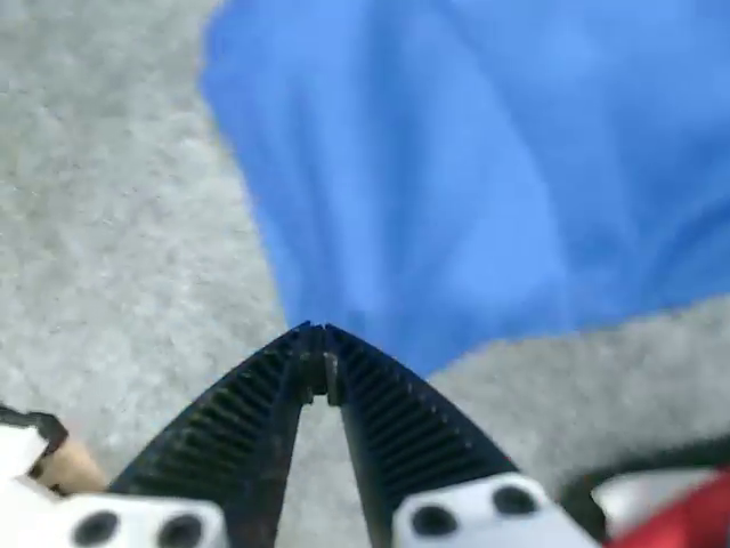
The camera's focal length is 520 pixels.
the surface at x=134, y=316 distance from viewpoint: 18.3 centimeters.
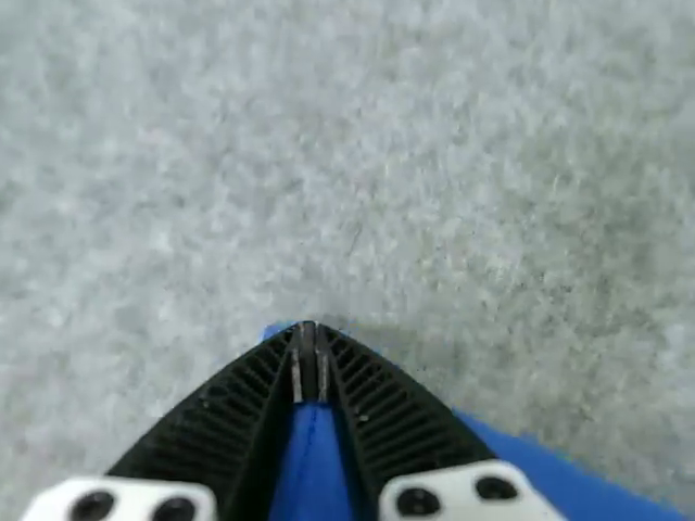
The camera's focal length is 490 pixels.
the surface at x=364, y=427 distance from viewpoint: 9.2 centimeters.
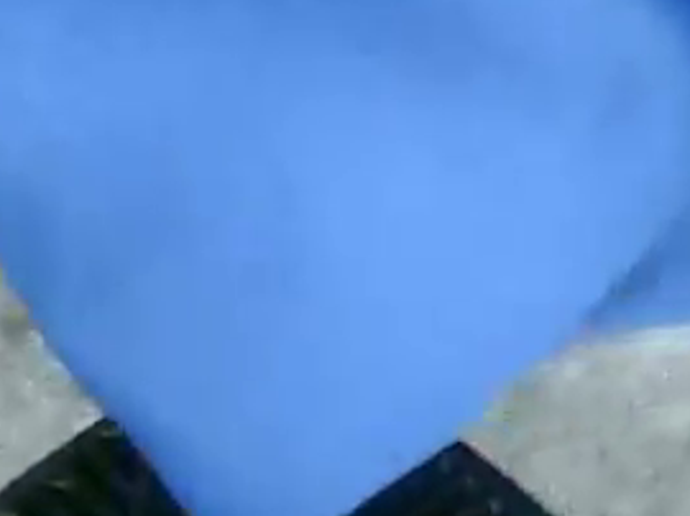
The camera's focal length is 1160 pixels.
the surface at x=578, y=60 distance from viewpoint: 10.9 centimeters.
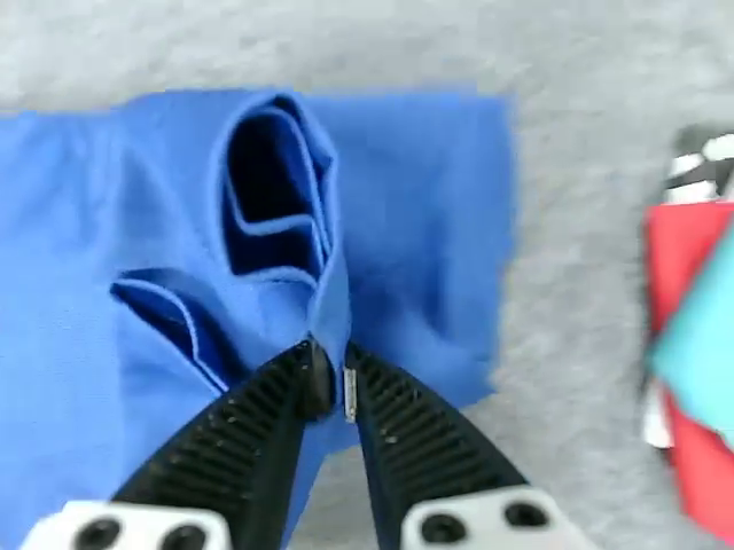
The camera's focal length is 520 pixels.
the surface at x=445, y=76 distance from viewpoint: 20.8 centimeters.
